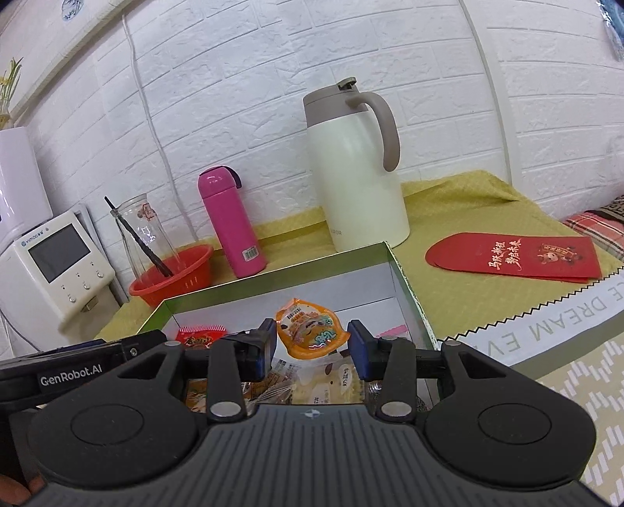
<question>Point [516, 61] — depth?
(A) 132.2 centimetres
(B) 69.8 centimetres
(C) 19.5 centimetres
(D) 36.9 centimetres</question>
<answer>(D)</answer>
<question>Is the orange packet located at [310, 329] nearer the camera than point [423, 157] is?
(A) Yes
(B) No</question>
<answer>(A)</answer>
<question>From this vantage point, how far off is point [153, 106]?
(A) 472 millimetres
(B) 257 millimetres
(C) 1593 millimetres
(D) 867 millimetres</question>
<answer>(A)</answer>
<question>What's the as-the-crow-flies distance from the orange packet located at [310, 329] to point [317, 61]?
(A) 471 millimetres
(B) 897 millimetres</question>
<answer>(A)</answer>
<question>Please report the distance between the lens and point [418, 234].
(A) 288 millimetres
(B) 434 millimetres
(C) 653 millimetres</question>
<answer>(B)</answer>
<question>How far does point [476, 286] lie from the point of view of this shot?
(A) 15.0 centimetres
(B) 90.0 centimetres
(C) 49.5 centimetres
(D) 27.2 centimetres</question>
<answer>(D)</answer>
